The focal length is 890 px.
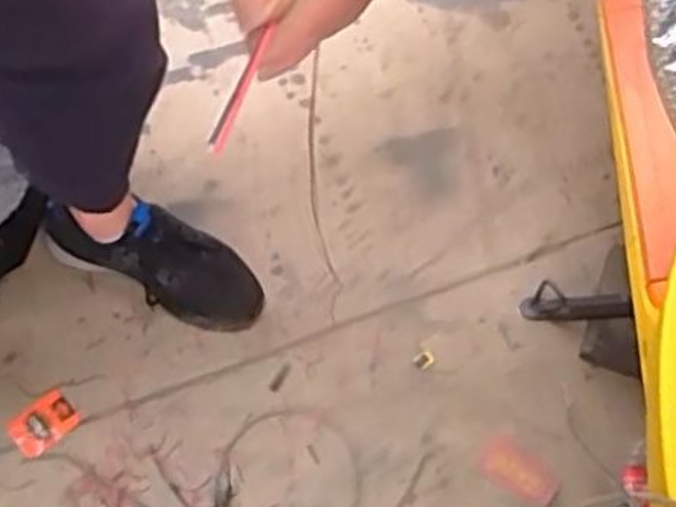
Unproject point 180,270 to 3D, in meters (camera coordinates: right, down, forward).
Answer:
(-0.178, 0.020, 1.002)

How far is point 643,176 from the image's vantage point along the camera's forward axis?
3.040 feet

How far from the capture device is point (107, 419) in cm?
102.6

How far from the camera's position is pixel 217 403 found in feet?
3.348

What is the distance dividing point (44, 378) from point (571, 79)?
0.815 meters

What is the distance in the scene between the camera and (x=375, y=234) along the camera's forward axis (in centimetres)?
114.7

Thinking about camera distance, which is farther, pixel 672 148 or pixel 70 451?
pixel 70 451

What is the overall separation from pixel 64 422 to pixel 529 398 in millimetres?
544

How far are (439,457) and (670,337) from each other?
52.3 centimetres

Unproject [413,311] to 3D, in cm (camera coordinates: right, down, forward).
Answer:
(9.4, 7.3, 110.2)

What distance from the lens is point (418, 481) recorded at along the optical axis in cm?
100.7

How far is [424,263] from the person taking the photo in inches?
44.84

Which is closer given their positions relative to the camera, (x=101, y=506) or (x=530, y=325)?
(x=101, y=506)

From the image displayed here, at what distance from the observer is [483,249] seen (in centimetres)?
115.9

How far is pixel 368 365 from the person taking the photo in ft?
3.496

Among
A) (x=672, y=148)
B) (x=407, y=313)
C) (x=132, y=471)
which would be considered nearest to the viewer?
(x=672, y=148)

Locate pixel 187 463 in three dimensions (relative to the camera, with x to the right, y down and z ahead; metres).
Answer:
(-0.169, 0.236, 0.991)

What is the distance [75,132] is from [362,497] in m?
0.507

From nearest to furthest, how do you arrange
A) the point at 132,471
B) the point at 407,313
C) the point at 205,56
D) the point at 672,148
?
the point at 672,148 < the point at 132,471 < the point at 407,313 < the point at 205,56

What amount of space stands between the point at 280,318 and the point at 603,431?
0.401 m

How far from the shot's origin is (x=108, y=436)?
3.339 ft

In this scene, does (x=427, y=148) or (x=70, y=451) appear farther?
(x=427, y=148)

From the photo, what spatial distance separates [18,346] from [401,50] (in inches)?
25.69
